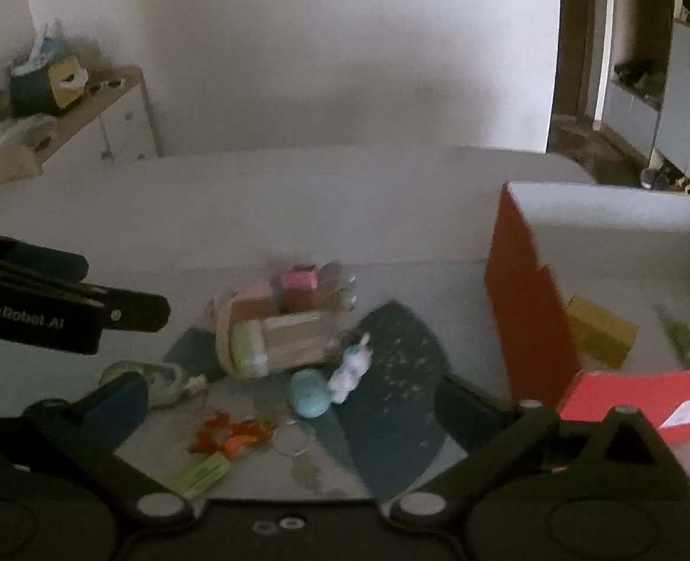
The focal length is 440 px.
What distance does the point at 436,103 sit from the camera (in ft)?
4.15

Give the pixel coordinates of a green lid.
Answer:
[248,349]

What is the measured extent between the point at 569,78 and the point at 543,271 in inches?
122.17

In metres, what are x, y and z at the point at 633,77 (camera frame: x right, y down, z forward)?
(1.941, -1.296, 2.224)

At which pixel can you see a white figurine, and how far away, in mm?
(350, 362), 331 mm

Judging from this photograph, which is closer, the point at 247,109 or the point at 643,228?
the point at 643,228

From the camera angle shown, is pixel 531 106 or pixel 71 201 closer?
pixel 71 201

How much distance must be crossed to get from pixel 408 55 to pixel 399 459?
46.27 inches

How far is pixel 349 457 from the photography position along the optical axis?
29.8cm

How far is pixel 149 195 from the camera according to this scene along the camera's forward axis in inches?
23.43

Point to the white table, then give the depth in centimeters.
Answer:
(243, 201), 56.6 centimeters

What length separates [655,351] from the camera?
1.121 feet

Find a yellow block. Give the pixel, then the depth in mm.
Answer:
[600, 332], 329 mm

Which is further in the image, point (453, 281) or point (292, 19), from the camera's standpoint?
point (292, 19)

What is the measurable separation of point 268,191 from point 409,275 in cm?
24.5

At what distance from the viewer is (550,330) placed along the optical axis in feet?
0.85

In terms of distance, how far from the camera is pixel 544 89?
1.22 meters

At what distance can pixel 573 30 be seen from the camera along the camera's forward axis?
2383 millimetres

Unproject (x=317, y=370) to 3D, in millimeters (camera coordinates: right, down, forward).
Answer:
(-20, 69, 336)

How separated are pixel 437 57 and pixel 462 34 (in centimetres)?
10.6

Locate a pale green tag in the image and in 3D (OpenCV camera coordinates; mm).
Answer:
(202,475), at (-95, 135, 271)

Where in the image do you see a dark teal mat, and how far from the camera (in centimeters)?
[392,362], 36.0 centimeters

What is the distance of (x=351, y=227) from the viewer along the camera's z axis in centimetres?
51.4
